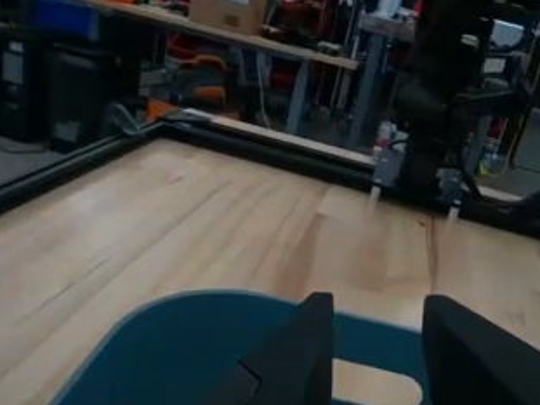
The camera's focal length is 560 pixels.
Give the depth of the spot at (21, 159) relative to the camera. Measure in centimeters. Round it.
288 cm.
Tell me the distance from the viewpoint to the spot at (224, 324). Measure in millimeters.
236 mm.
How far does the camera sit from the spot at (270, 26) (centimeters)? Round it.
292 cm.
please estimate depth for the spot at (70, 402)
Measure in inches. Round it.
7 in.
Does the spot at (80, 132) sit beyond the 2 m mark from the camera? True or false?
True.
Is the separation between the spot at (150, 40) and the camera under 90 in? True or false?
False.
